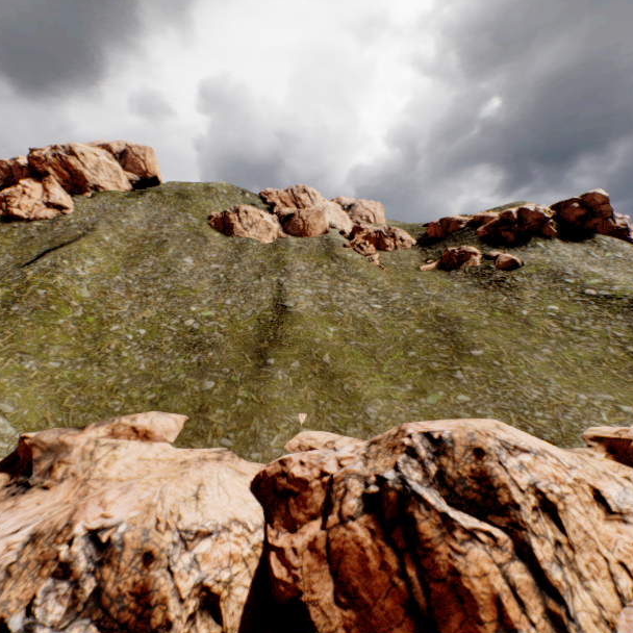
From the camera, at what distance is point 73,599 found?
13.2m

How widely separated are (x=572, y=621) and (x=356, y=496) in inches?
364

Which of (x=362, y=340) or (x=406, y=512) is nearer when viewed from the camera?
(x=406, y=512)

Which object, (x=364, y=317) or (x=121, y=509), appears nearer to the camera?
(x=121, y=509)

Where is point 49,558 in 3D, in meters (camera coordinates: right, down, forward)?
(-11.36, 10.31, 13.82)

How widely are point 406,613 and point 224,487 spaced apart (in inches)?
412

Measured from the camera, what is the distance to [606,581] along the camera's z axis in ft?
47.8

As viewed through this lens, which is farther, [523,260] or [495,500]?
[523,260]

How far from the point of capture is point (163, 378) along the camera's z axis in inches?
1346

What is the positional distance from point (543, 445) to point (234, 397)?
76.8 ft

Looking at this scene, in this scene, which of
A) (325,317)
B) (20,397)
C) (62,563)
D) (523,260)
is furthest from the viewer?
(523,260)

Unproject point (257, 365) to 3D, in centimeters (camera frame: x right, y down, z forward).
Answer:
(-607, 513, 3417)

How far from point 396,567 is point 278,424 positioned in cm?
1481

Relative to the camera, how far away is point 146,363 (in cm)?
3624

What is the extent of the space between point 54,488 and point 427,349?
3282 cm

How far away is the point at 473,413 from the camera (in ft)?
87.6

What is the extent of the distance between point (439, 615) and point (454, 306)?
116 ft

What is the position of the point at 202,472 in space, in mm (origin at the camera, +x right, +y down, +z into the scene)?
(-6533, 8937, 18856)

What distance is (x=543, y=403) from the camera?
2669cm

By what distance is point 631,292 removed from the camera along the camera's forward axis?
3984 cm

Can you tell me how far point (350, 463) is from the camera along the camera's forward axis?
61.5 ft

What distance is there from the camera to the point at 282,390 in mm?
30964

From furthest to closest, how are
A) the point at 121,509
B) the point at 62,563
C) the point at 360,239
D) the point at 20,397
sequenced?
1. the point at 360,239
2. the point at 20,397
3. the point at 121,509
4. the point at 62,563
